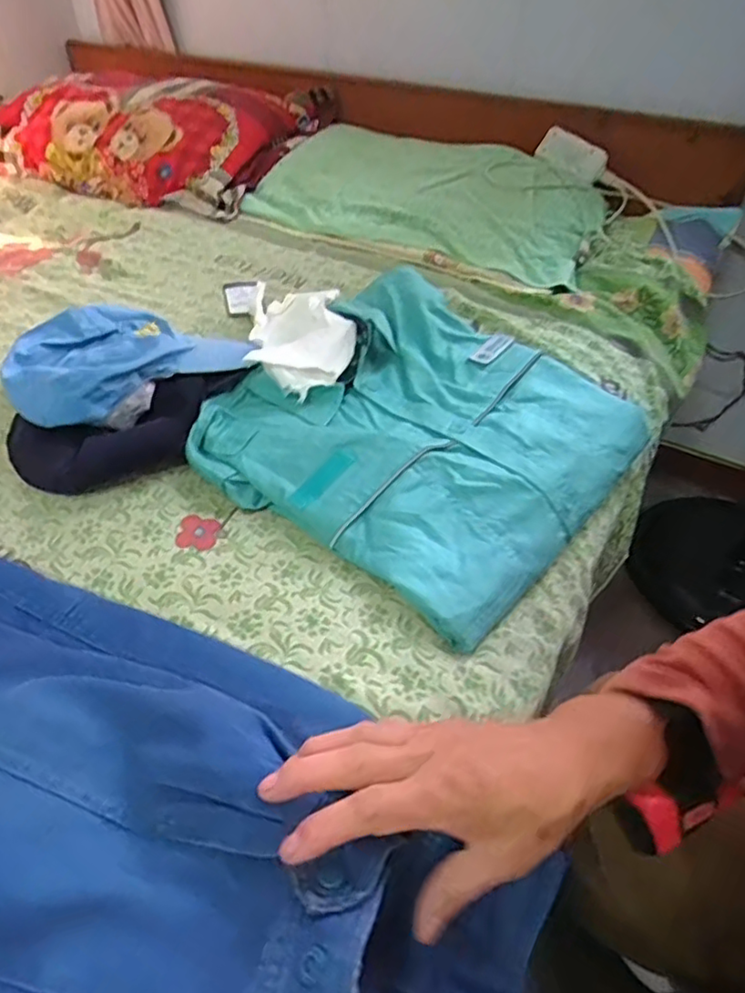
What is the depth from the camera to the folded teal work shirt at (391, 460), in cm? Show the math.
Opposite edges: (251, 371), (548, 568)
Physical size across the view ≈ 35.3 cm
Apparent size = √((548 − 251)² + (568 − 371)²) = 356 px
Focal length ≈ 610 px
Distance = focal length × physical size ÷ apparent size = 610 × 35.3 ÷ 356 = 60.5 cm
